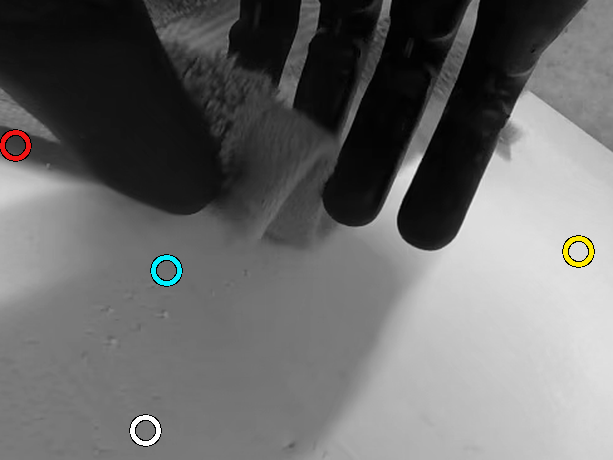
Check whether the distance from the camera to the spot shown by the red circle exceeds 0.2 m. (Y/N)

N

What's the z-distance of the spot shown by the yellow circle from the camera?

about 0.254 m

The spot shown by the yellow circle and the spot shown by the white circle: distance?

about 0.235 m

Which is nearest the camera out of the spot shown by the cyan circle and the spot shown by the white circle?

the spot shown by the white circle

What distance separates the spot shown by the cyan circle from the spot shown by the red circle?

about 0.051 m

